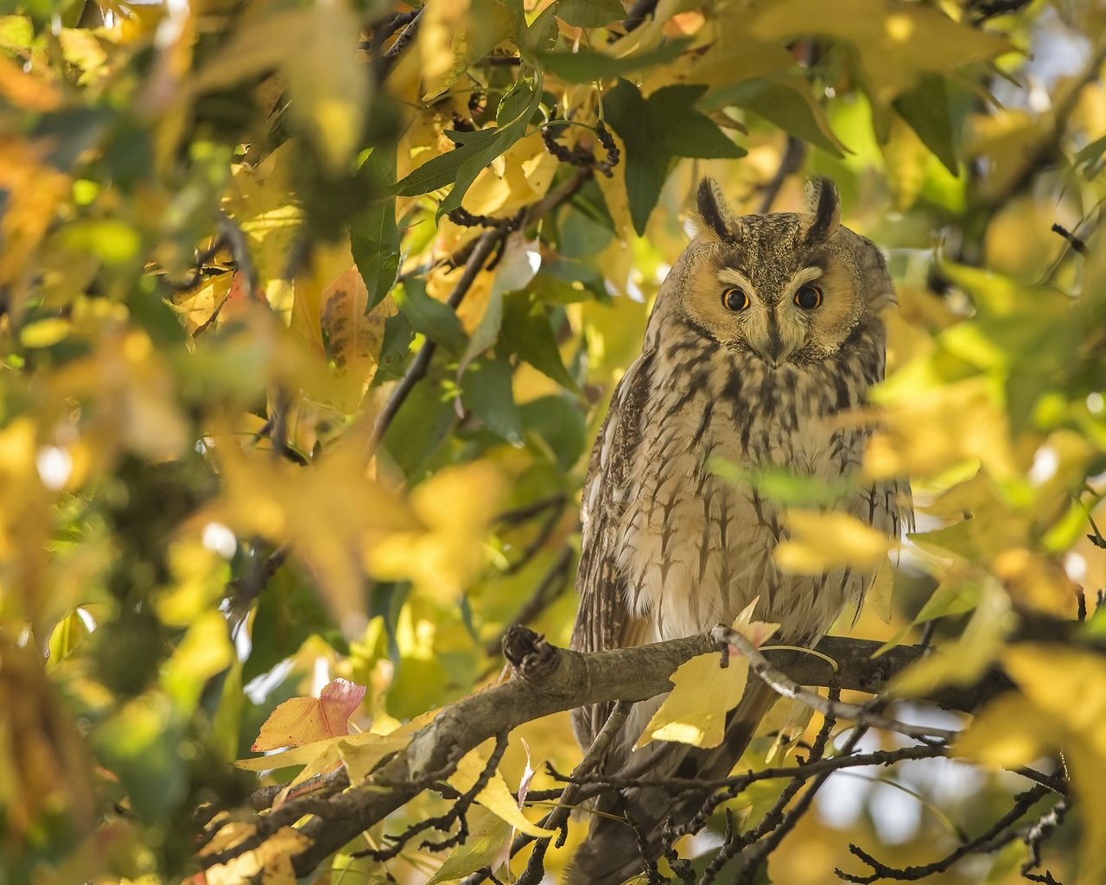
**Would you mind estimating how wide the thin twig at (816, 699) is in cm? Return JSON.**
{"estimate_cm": 0.5}

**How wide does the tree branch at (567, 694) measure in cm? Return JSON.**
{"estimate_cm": 2.4}

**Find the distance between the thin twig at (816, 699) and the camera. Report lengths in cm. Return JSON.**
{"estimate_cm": 66.9}

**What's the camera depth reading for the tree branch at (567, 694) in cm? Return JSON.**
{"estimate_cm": 76.6}

